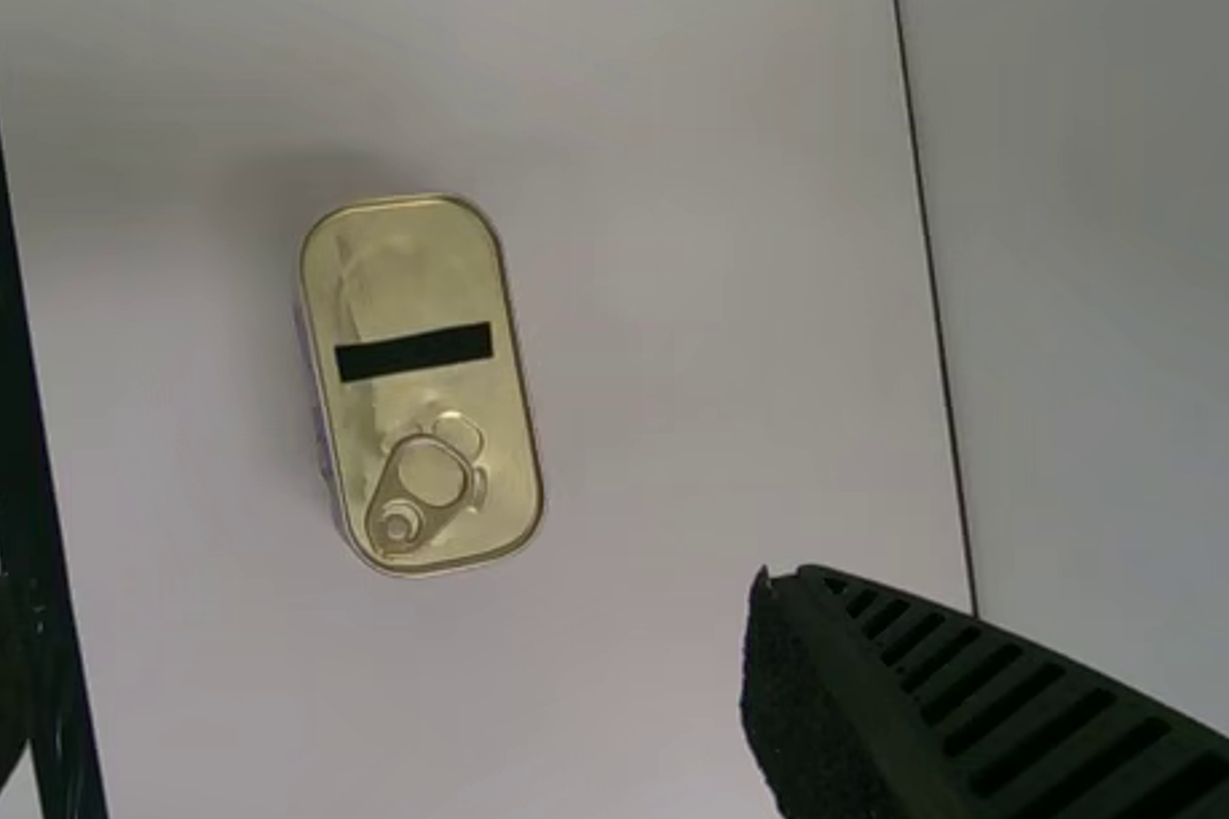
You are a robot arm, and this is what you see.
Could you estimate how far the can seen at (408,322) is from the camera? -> 28.4 cm
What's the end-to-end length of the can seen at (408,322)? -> 10.0 cm
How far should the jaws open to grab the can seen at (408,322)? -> 5.6 cm
